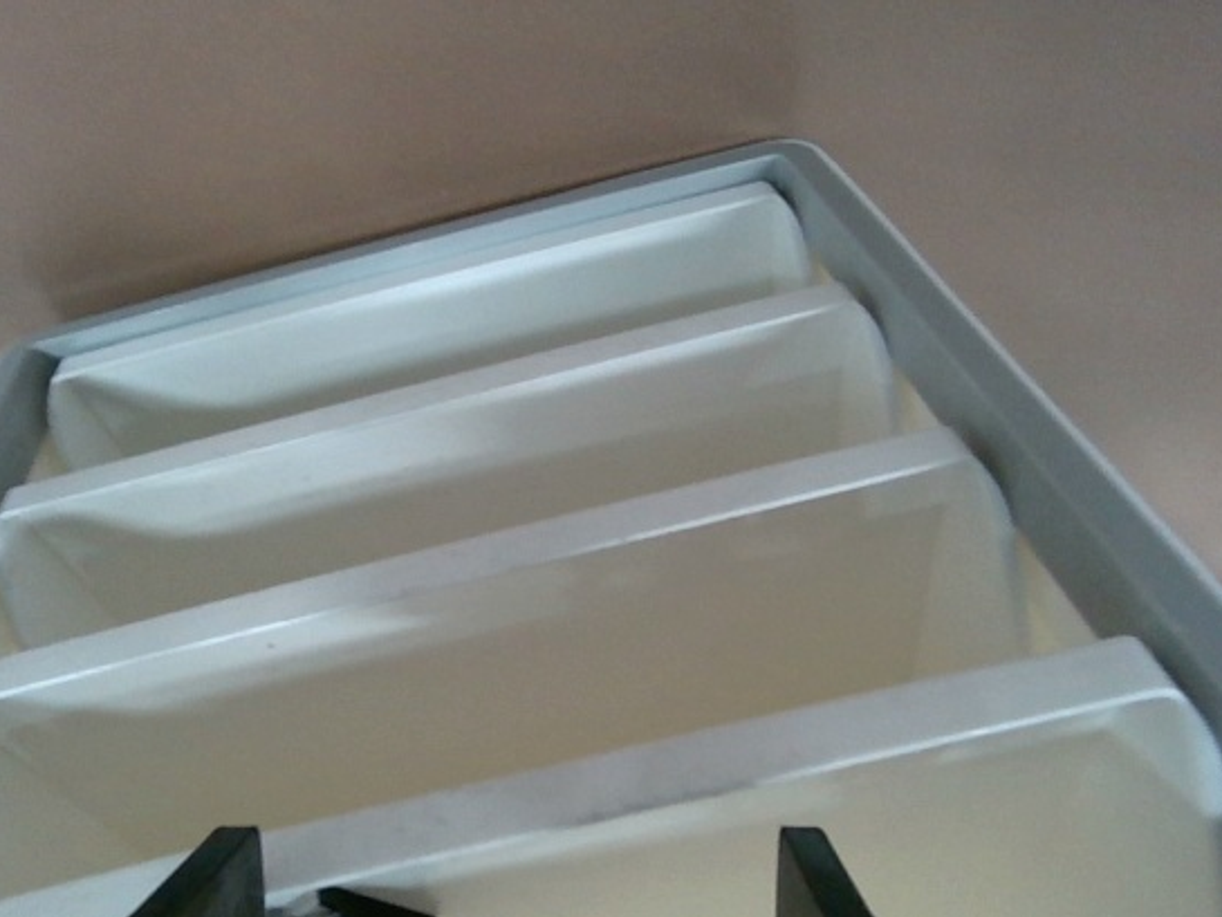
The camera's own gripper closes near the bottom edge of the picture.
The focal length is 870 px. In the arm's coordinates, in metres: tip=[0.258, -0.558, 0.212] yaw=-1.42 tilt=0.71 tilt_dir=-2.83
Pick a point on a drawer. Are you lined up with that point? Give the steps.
Drawer: pixel (593, 853)
Going straight down, the gripper lands at: (522, 876)
Gap right in the picture ≈ 0.013 m
Gap up in the picture ≈ 0.011 m
Picture right, in the arm's axes = (cos(yaw), sin(yaw)) = (cos(-1.42), sin(-1.42)) = (0.150, -0.989)
Picture up, in the arm's axes = (-sin(yaw), cos(yaw)) = (0.989, 0.150)
Move = gap right × picture right + gap up × picture up = 0.013 × (0.150, -0.989) + 0.011 × (0.989, 0.150) = (0.013, -0.011) m
New position = tip + move = (0.258, -0.558) + (0.013, -0.011) = (0.271, -0.569) m
Distance to move = √(0.013² + (-0.011)²) = 0.017 m
Lined up (within 0.02 m)? 0.017 < 0.02, so yes
